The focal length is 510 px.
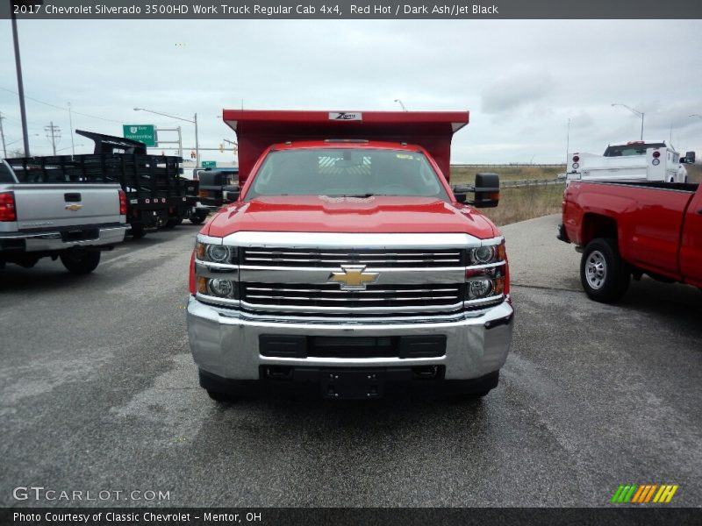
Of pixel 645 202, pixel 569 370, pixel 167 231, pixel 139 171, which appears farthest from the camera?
pixel 167 231

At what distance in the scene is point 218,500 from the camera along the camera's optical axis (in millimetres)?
2598

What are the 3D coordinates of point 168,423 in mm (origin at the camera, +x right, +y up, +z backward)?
(-1210, -1070, -3396)

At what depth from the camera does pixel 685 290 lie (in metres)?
7.48

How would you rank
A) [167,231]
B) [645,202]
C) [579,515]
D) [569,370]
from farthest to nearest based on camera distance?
[167,231] > [645,202] > [569,370] > [579,515]

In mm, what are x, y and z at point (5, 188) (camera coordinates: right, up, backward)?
(-4580, 983, -6777)

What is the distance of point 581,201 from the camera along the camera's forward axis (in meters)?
6.95

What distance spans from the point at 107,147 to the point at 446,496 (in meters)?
15.6

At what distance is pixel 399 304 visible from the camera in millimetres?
2957

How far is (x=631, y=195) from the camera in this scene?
595 cm

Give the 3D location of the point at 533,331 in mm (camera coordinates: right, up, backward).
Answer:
(1944, -736, -5457)

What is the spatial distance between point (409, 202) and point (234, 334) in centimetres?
163

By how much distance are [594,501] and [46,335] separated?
523cm

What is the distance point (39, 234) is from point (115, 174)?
22.5ft

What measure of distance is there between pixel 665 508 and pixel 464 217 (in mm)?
1878

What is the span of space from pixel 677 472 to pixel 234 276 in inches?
108

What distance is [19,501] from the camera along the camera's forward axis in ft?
8.43

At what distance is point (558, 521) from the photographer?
2463mm

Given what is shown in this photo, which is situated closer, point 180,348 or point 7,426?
point 7,426

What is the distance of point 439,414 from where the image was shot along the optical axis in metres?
3.58

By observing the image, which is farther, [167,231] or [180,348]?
[167,231]

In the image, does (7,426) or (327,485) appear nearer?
(327,485)

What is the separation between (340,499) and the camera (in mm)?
2623
